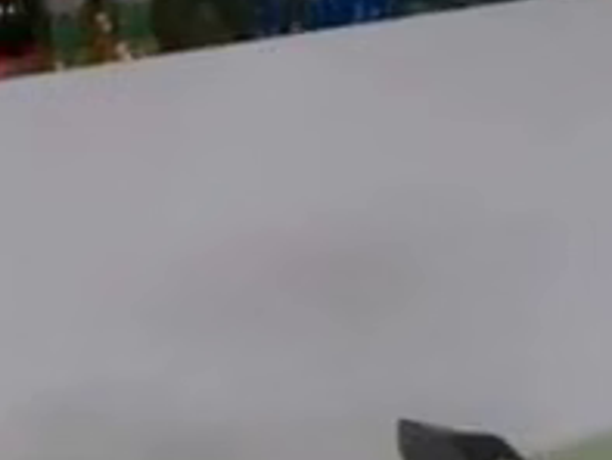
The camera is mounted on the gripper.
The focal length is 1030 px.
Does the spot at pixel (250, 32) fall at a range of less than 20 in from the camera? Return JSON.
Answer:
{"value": false}
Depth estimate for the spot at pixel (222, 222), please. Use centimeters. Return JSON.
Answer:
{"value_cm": 32.4}
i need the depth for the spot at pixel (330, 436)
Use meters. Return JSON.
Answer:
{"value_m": 0.262}
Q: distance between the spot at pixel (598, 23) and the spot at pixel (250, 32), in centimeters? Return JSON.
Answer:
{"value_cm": 50.5}
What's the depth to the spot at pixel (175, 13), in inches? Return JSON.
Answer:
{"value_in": 39.5}
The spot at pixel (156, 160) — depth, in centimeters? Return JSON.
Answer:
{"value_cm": 34.6}
